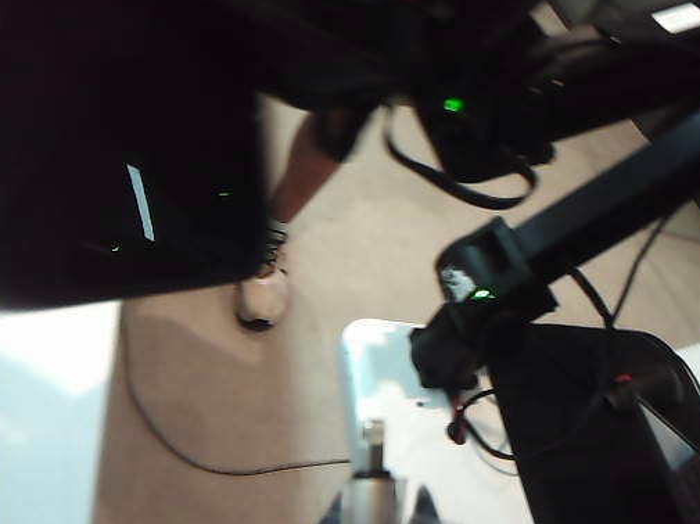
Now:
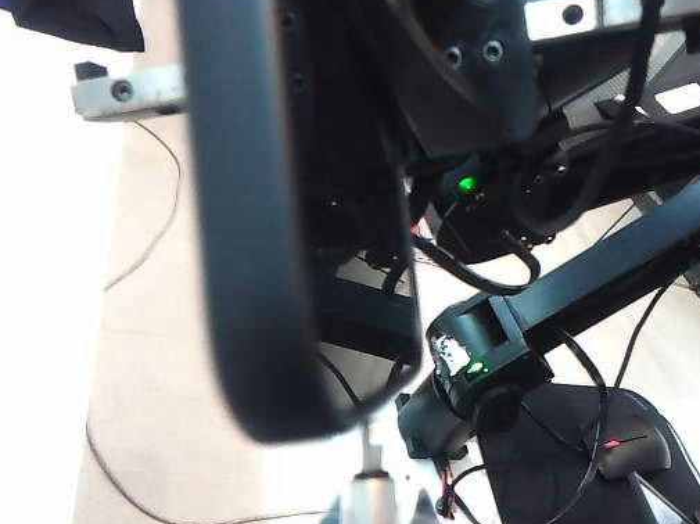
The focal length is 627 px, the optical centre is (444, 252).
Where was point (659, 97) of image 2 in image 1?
[656, 16]
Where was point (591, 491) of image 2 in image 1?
[599, 417]
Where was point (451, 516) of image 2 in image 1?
[461, 440]
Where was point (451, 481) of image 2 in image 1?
[461, 407]
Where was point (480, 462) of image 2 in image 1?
[489, 388]
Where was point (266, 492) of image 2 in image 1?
[299, 442]
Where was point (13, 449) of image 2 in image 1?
[45, 366]
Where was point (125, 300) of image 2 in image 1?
hidden
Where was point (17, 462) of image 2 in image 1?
[49, 377]
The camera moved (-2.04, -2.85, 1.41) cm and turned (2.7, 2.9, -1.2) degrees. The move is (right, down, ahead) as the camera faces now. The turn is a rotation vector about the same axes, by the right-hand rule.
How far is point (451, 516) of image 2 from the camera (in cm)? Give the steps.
Same point in image 1: (461, 440)
Lens distortion: small
With the camera's turn undone = (461, 440) rotated by (-2.7, -2.9, 1.2) degrees = (425, 473)
Shift in y = 473 - 516 = -43 px
Pixels from centre = 473 - 252 = 221 px
Depth = (focal length * move down - pixels from centre * move ahead) / shift = (627 * (-2.85) - 221 * 1.41) / (-43) = (-1786.95 - 311.61) / (-43) = -2098.56 / (-43) = 48.8 cm
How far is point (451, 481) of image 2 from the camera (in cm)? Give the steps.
Same point in image 1: (461, 407)
Lens distortion: small
With the camera's turn undone = (461, 407) rotated by (-2.7, -2.9, 1.2) degrees = (426, 439)
Shift in y = 439 - 481 = -42 px
Pixels from centre = 439 - 252 = 187 px
Depth = (focal length * move down - pixels from centre * move ahead) / shift = (627 * (-2.85) - 187 * 1.41) / (-42) = (-1786.95 - 263.67) / (-42) = -2050.62 / (-42) = 48.8 cm
